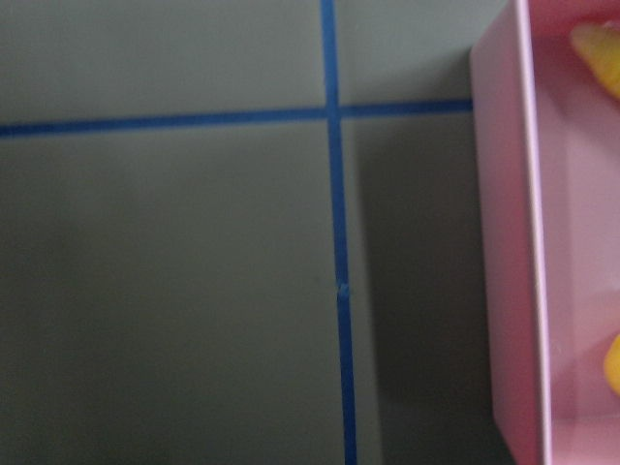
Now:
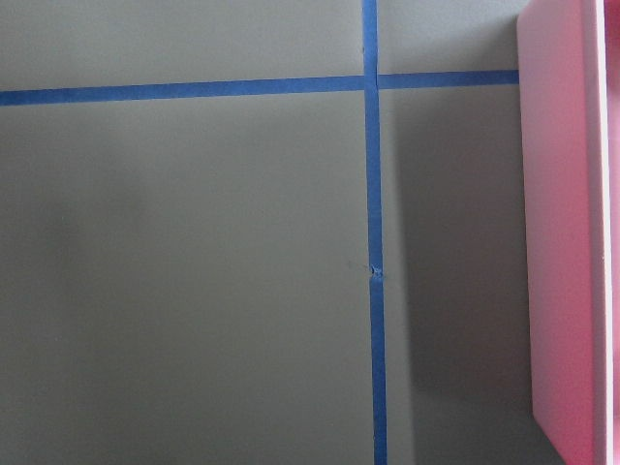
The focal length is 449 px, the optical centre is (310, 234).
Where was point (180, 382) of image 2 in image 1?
[164, 392]
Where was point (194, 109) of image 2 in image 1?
[169, 141]
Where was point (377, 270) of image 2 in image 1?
[343, 286]
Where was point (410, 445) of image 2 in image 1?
[378, 445]
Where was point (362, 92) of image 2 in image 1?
[325, 122]
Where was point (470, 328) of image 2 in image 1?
[431, 338]
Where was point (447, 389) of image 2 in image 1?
[411, 394]
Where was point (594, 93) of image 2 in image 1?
[524, 135]
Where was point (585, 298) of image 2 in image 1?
[523, 318]
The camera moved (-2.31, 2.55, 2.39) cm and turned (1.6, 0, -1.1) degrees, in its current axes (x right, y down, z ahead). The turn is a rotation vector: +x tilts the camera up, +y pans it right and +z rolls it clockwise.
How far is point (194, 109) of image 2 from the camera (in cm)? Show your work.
In image 1: (169, 141)
Lens distortion: small
Without the rotation = (169, 141) rotated by (-1.6, 0, 1.1) degrees = (171, 151)
Parallax in y = 151 - 109 = 42 px
Pixels from centre = 151 - 234 = -83 px
Depth = (focal length * move down - pixels from centre * move ahead) / parallax = (449 * 2.55 - (-83) * 2.39) / 42 = (1144.95 - (-198.37)) / 42 = 1343.32 / 42 = 32.0 cm
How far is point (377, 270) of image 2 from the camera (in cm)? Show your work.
In image 1: (343, 286)
Lens distortion: small
Without the rotation = (343, 286) rotated by (-1.6, 0, 1.1) degrees = (342, 299)
Parallax in x = 342 - 377 = -35 px
Pixels from centre = 342 - 310 = 32 px
Depth = (focal length * move right - pixels from centre * move ahead) / parallax = (449 * (-2.31) - 32 * 2.39) / (-35) = (-1037.19 - 76.48) / (-35) = -1113.67 / (-35) = 31.8 cm
